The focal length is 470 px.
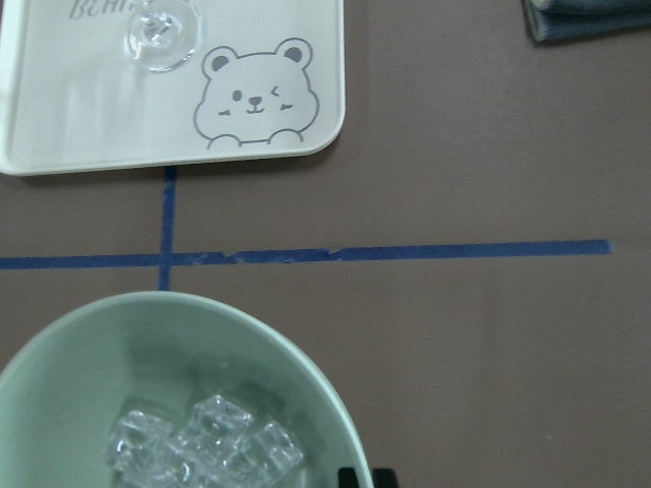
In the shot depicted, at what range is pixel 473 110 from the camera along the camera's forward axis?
356 millimetres

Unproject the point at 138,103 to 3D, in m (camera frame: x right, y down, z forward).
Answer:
(-0.160, -0.119, 0.399)

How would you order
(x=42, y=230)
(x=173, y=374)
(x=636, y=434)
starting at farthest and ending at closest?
(x=42, y=230), (x=636, y=434), (x=173, y=374)

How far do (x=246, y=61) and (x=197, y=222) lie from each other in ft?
0.459

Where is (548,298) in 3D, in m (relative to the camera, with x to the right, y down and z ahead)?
(0.154, 0.039, 0.325)

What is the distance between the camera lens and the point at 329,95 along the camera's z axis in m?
0.372

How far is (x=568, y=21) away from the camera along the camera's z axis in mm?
349

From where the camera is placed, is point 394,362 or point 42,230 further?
point 42,230

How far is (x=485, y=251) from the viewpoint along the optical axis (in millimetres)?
337

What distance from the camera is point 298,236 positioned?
0.360 meters

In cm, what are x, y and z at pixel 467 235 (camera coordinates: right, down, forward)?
(10.2, -0.5, 34.1)

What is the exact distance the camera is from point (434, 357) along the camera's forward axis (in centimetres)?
33.0

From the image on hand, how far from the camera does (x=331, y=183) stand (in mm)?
363

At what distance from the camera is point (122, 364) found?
198 millimetres

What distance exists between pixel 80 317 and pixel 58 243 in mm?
236

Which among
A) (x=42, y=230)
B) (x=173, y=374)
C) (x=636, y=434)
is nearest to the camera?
(x=173, y=374)

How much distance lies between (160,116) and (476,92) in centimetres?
25.6

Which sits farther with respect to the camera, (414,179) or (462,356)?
(414,179)

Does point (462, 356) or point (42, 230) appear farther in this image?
point (42, 230)

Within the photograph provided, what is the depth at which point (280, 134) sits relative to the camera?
37.3 centimetres

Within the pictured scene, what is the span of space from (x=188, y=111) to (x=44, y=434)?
274 millimetres

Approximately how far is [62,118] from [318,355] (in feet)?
0.987

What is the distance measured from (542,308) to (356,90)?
213mm
